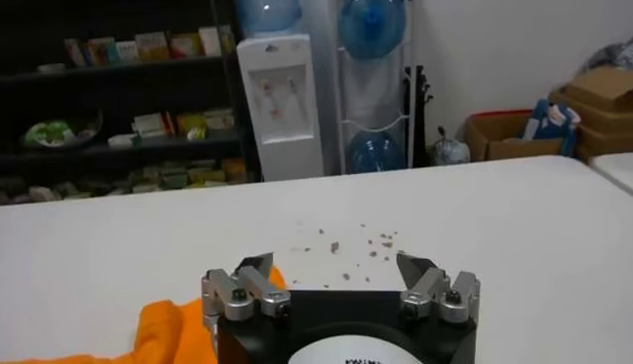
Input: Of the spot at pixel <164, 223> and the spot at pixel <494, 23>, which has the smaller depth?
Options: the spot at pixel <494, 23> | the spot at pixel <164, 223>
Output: the spot at pixel <164, 223>
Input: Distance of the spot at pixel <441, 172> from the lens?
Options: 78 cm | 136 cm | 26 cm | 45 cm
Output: 45 cm
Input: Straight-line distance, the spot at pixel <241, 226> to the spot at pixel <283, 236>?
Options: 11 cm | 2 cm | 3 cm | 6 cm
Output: 6 cm
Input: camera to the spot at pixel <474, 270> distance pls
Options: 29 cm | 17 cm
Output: 29 cm
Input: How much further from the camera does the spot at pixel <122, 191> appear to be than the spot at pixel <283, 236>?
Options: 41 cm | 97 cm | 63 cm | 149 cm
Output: 149 cm
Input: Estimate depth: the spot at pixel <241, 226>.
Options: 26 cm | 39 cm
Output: 39 cm
